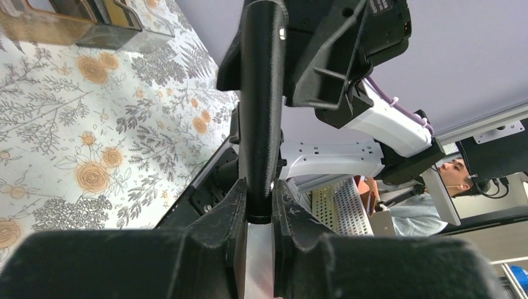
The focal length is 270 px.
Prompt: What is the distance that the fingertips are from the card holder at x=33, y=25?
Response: About 0.374 meters.

